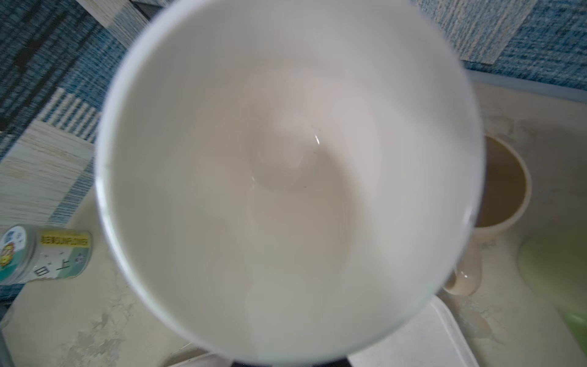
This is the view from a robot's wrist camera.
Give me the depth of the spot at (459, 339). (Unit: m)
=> 0.199 m
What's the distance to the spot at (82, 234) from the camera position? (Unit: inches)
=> 14.9 in
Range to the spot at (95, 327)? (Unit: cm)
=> 32.8 cm
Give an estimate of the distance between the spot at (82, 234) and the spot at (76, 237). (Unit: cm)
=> 1.3 cm
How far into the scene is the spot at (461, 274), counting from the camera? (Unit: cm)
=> 16.4 cm
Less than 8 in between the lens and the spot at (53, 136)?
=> nope
